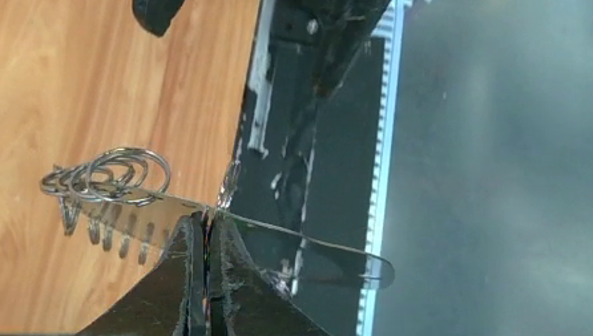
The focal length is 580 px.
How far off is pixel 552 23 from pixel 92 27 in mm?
430

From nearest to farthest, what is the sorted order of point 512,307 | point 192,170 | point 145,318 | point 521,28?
point 145,318 < point 192,170 < point 512,307 < point 521,28

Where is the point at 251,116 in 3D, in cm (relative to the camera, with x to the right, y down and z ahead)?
(-3.9, -4.4, 48.6)

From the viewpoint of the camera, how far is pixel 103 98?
459 millimetres

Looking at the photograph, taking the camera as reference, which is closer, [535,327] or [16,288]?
[16,288]

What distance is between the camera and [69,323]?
1.344 ft

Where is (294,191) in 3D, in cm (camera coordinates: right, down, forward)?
(-0.3, 1.9, 47.6)

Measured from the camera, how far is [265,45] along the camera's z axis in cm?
50.6

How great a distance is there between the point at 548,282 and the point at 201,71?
34.0 cm

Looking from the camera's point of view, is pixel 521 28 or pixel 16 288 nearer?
pixel 16 288

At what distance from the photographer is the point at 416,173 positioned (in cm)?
50.7

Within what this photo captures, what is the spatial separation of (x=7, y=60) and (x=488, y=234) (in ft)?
1.403

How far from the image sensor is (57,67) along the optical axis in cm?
45.6

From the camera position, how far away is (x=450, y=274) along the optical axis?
1.611 ft

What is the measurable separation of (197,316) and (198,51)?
1.410 ft

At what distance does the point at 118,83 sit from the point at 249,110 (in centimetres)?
11.2

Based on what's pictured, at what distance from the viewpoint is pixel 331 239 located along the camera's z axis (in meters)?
0.473

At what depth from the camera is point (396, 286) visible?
47.8cm

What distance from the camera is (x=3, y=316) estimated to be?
0.399 meters

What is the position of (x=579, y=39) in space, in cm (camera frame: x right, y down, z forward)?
(26.4, -12.3, 58.4)

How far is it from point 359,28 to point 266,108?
15.38 inches

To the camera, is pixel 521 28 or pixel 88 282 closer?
pixel 88 282

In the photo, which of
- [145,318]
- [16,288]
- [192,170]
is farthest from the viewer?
[192,170]
